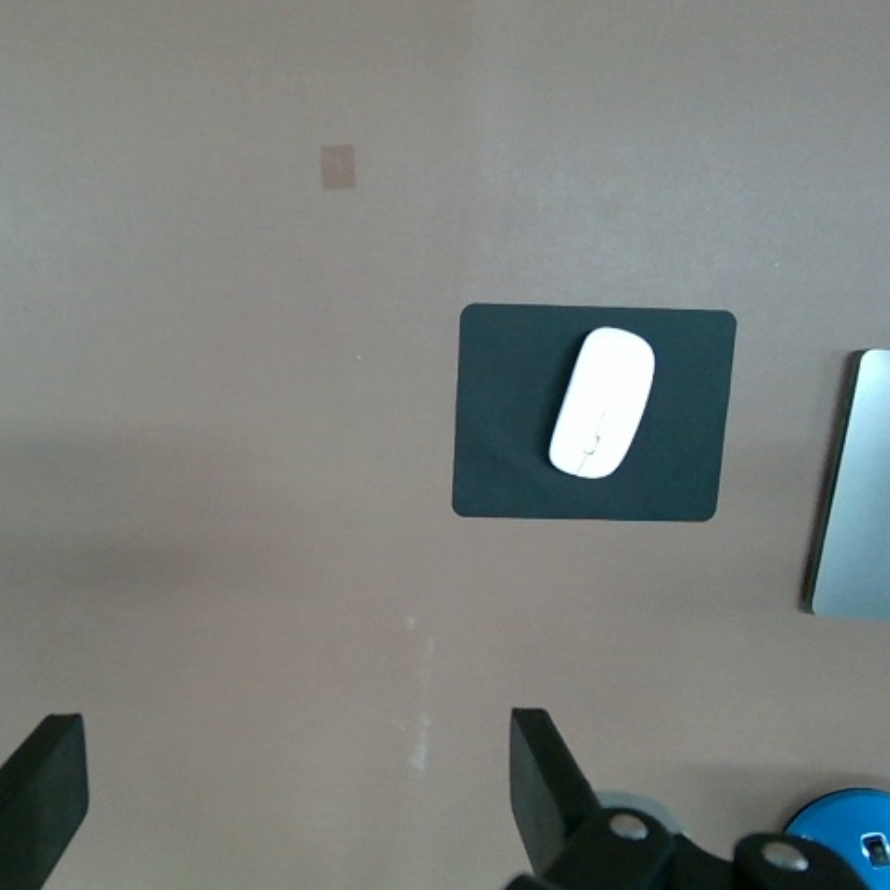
- from the fingertips, is the mouse under 0.8 m away
Write 1 for yes and 0 for no.
- 1
